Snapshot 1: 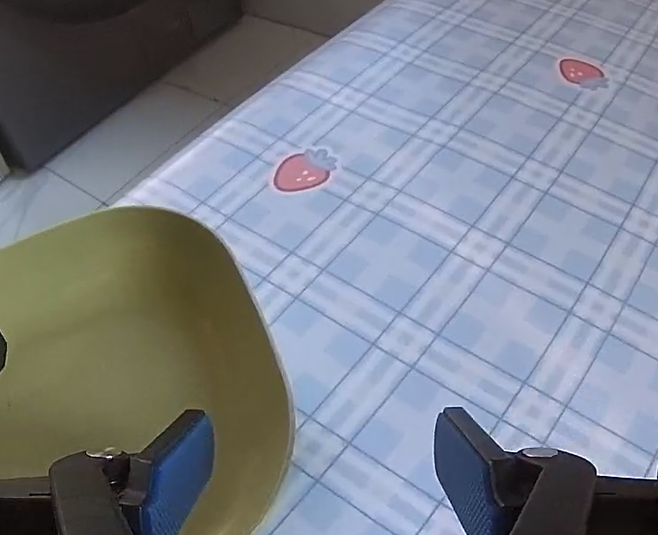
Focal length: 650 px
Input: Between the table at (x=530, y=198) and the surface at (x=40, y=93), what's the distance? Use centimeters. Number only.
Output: 103.1
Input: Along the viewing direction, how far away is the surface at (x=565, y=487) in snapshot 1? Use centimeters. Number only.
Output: 8.3
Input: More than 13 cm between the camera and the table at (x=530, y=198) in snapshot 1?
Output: Yes
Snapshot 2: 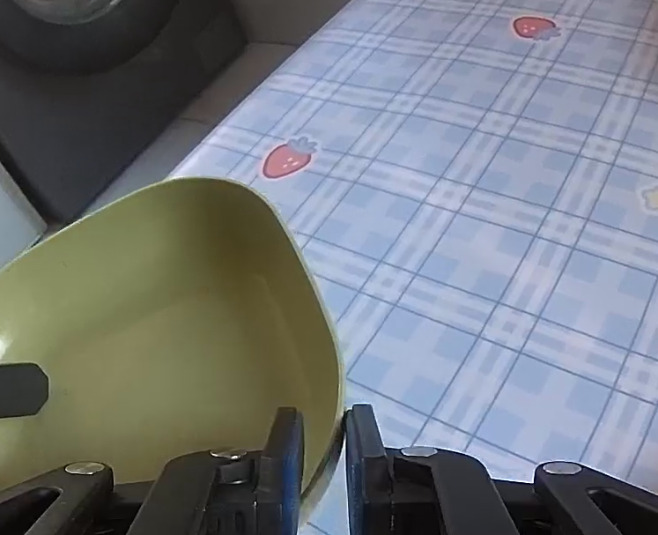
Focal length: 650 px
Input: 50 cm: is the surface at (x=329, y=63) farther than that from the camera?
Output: No
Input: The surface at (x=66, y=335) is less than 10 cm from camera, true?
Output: No
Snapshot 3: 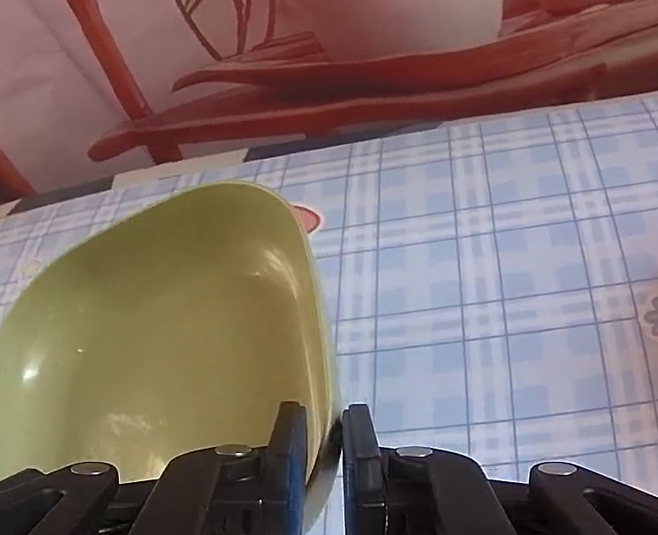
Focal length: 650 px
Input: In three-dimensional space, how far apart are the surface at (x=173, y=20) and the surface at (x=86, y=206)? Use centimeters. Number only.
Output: 12.5
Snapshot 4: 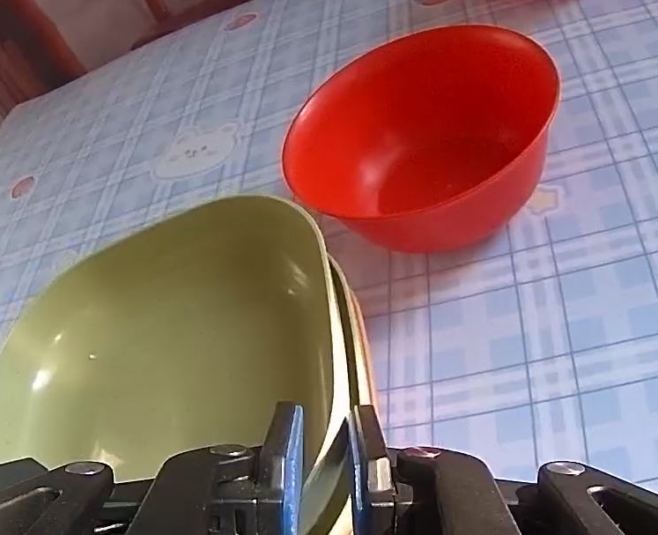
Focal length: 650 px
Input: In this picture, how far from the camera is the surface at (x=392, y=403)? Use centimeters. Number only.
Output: 23.5
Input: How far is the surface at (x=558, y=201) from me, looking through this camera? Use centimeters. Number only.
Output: 25.7
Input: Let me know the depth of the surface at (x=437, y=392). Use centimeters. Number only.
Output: 22.9
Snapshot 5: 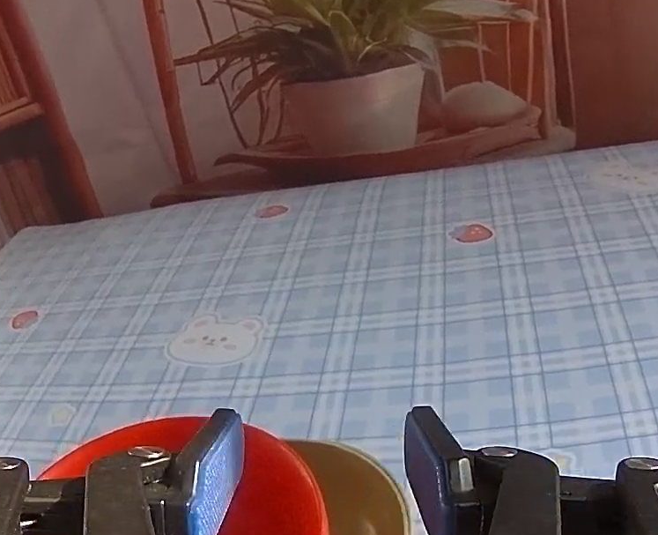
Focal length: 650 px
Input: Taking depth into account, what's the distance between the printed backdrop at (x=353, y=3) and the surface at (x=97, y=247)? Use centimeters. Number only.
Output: 32.8
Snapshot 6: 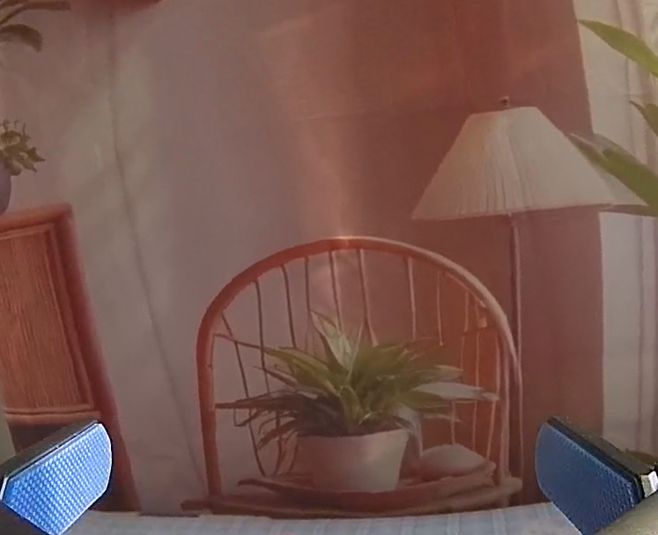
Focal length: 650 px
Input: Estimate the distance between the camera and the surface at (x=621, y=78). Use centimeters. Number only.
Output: 69.3
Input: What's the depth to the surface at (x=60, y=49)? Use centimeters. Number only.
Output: 77.2
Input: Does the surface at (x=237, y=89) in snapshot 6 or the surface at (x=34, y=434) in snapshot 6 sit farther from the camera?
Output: surface at (x=34, y=434) in snapshot 6
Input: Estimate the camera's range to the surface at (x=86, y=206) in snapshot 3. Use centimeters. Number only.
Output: 37.8
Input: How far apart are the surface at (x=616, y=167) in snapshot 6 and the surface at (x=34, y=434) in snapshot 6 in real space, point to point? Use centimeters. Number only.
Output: 86.4
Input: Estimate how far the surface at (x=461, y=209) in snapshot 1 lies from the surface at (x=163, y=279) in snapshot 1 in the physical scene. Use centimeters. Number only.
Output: 12.0
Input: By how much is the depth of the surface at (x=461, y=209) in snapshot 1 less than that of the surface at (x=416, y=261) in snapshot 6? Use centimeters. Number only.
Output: 50.2
